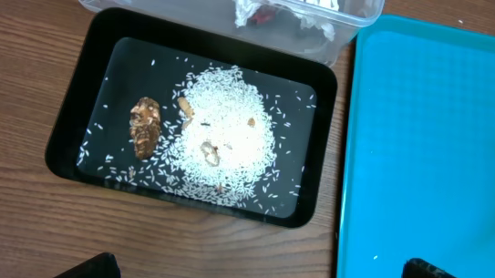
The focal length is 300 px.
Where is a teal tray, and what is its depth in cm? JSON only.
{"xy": [444, 206], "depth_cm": 36.6}
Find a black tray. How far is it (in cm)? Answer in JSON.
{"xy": [121, 27], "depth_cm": 32.8}
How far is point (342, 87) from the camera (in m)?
0.375
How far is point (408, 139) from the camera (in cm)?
37.4
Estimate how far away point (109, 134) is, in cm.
32.5
